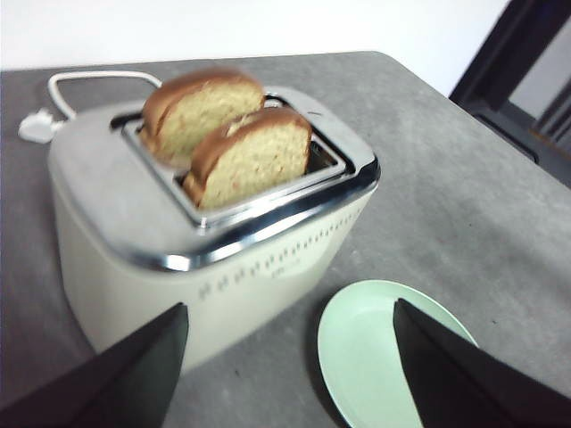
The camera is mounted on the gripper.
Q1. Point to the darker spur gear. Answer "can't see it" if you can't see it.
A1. can't see it

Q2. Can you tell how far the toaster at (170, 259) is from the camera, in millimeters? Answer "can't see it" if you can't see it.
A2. 231 millimeters.

